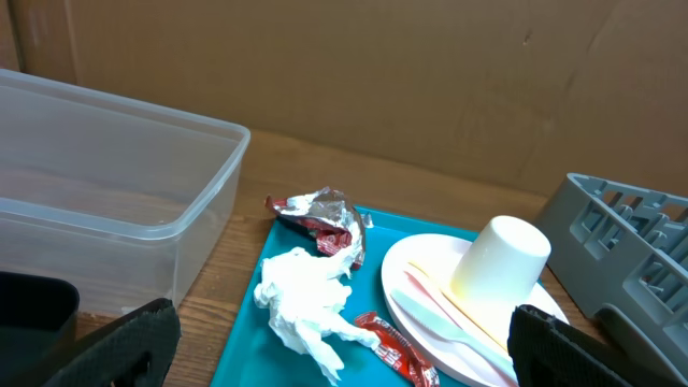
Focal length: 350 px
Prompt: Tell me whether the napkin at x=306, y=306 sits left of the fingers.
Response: Yes.

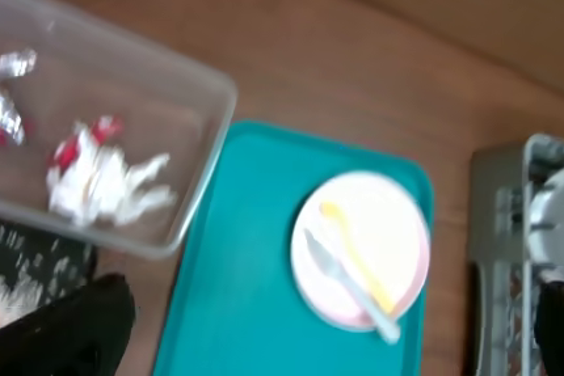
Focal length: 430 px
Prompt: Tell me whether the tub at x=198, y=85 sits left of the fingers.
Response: Yes.

